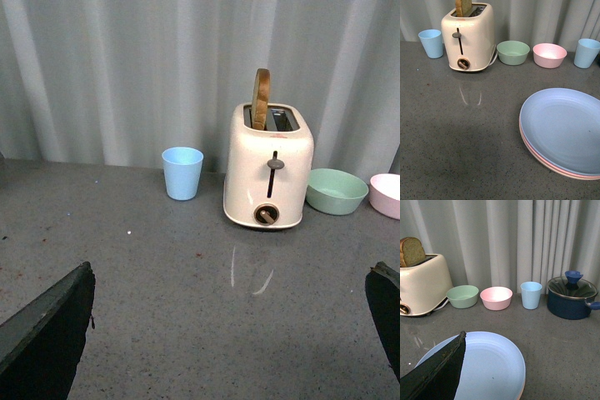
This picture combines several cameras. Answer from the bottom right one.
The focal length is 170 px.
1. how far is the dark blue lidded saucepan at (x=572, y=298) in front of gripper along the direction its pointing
~35.9 cm
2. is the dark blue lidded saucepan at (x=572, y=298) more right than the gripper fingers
yes
